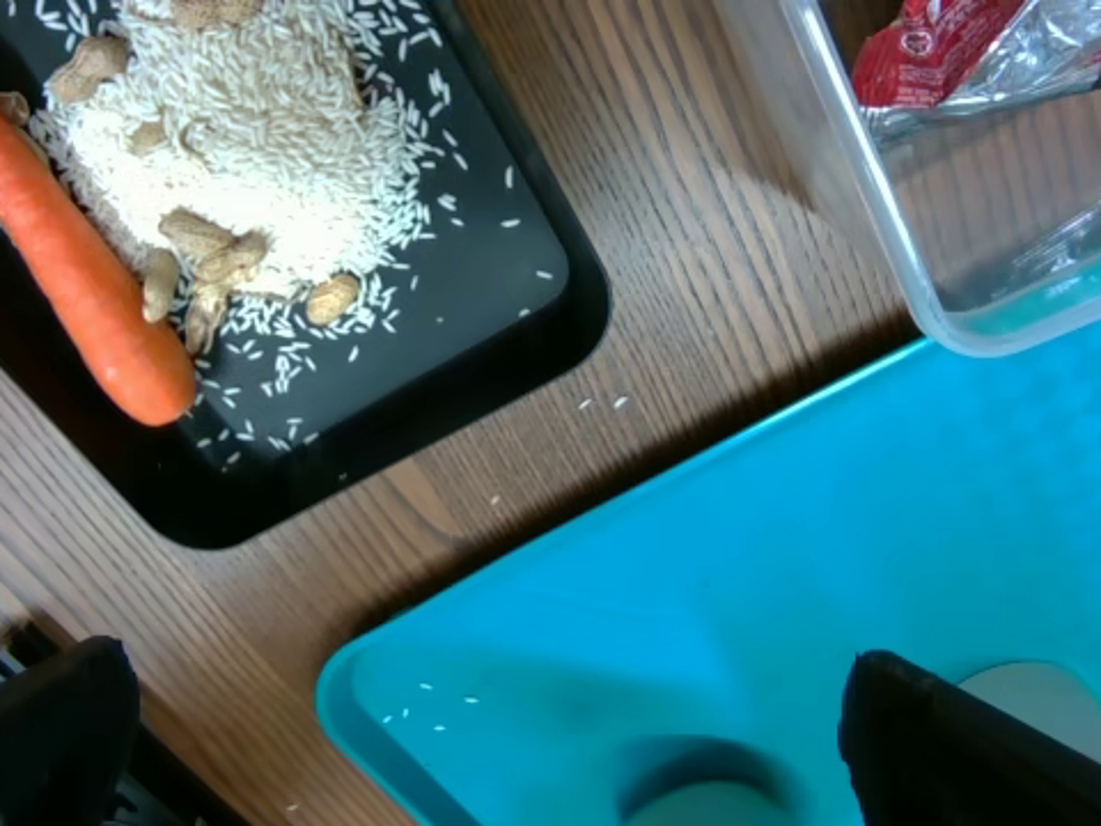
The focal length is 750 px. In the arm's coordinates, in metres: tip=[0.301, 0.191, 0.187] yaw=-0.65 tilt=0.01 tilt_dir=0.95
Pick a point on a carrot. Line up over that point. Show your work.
Carrot: at (56, 230)
Spot straight below the gripper: (490, 280)
Offset right in the image: about -0.141 m
Offset up in the image: about 0.022 m
Image right, in the arm's axes = (cos(yaw), sin(yaw)) = (cos(-0.65), sin(-0.65)) = (0.796, -0.605)
Image up, in the arm's axes = (-sin(yaw), cos(yaw)) = (0.605, 0.796)
Move = offset right * image right + offset up * image up = -0.141 * (0.796, -0.605) + 0.022 * (0.605, 0.796) = (-0.099, 0.103) m
Target = tip + move = (0.301, 0.191) + (-0.099, 0.103) = (0.202, 0.294) m
Length of the move = sqrt((-0.099)^2 + 0.103^2) = 0.143 m
Lined up to begin with (within 0.02 m)? 0.143 >= 0.02, so no
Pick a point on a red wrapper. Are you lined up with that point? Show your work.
Red wrapper: at (936, 49)
Spot straight below the gripper: (490, 280)
Offset right in the image: about 0.118 m
Offset up in the image: about 0.077 m
Image right, in the arm's axes = (cos(yaw), sin(yaw)) = (cos(-0.65), sin(-0.65)) = (0.796, -0.605)
Image up, in the arm's axes = (-sin(yaw), cos(yaw)) = (0.605, 0.796)
Move = offset right * image right + offset up * image up = 0.118 * (0.796, -0.605) + 0.077 * (0.605, 0.796) = (0.141, -0.010) m
Target = tip + move = (0.301, 0.191) + (0.141, -0.010) = (0.442, 0.181) m
Length of the move = sqrt(0.141^2 + (-0.010)^2) = 0.141 m
Lined up (within 0.02 m)? 0.141 >= 0.02, so no
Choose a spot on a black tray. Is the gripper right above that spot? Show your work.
Black tray: at (524, 285)
Spot straight below the gripper: (490, 280)
Offset right in the image: about 0.013 m
Offset up in the image: about -0.002 m
Image right, in the arm's axes = (cos(yaw), sin(yaw)) = (cos(-0.65), sin(-0.65)) = (0.796, -0.605)
Image up, in the arm's axes = (-sin(yaw), cos(yaw)) = (0.605, 0.796)
Move = offset right * image right + offset up * image up = 0.013 * (0.796, -0.605) + (-0.002) * (0.605, 0.796) = (0.009, -0.009) m
Target = tip + move = (0.301, 0.191) + (0.009, -0.009) = (0.310, 0.182) m
Length of the move = sqrt(0.009^2 + (-0.009)^2) = 0.013 m
Lined up (within 0.02 m)? 0.013 < 0.02, so yes
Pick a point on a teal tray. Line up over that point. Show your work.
Teal tray: at (673, 599)
Spot straight below the gripper: (490, 280)
Offset right in the image: about 0.083 m
Offset up in the image: about -0.143 m
Image right, in the arm's axes = (cos(yaw), sin(yaw)) = (cos(-0.65), sin(-0.65)) = (0.796, -0.605)
Image up, in the arm's axes = (-sin(yaw), cos(yaw)) = (0.605, 0.796)
Move = offset right * image right + offset up * image up = 0.083 * (0.796, -0.605) + (-0.143) * (0.605, 0.796) = (-0.020, -0.164) m
Target = tip + move = (0.301, 0.191) + (-0.020, -0.164) = (0.281, 0.027) m
Length of the move = sqrt((-0.020)^2 + (-0.164)^2) = 0.165 m
Lined up to begin with (within 0.02 m)? 0.165 >= 0.02, so no
